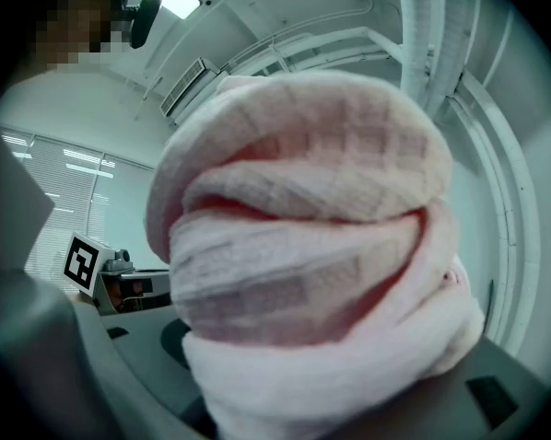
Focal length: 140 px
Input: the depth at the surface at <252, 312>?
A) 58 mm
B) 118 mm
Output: A) 58 mm
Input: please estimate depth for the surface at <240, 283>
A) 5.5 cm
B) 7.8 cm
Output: A) 5.5 cm
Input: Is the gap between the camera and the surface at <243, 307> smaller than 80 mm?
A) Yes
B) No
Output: A) Yes
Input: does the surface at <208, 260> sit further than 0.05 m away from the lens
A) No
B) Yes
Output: B) Yes
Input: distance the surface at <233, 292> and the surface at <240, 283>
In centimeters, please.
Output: 0.6 cm
